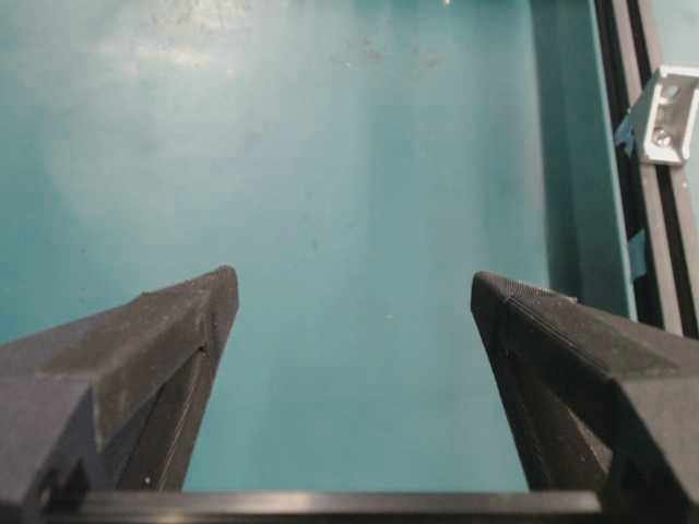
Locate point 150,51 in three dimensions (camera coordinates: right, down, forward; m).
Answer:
(-0.092, -0.101, 0.338)

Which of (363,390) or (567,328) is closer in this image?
(567,328)

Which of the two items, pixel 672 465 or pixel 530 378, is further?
pixel 530 378

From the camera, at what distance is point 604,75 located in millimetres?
332

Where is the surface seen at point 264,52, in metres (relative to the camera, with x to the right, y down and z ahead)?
(-0.037, -0.101, 0.343)

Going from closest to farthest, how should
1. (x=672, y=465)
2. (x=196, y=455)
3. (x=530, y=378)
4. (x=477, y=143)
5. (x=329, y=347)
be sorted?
(x=672, y=465) → (x=530, y=378) → (x=196, y=455) → (x=329, y=347) → (x=477, y=143)

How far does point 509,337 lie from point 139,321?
7.0cm

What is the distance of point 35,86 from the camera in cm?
32.3

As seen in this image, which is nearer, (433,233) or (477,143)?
(433,233)

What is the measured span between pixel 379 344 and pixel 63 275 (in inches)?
5.07

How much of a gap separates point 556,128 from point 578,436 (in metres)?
0.23

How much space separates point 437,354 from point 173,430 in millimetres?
161

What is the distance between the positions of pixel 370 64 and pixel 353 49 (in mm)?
13

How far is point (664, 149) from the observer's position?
28.2 cm

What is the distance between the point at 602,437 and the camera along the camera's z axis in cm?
9.5

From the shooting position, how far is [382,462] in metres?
0.25

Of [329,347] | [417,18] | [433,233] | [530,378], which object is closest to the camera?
[530,378]

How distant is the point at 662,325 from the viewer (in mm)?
245

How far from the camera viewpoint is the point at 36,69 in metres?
0.33

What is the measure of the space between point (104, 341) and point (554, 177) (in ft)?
0.83

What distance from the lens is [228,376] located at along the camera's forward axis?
0.859 feet

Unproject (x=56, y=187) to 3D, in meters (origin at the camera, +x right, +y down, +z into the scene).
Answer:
(-0.121, -0.030, 0.297)

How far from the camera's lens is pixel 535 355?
0.395 feet
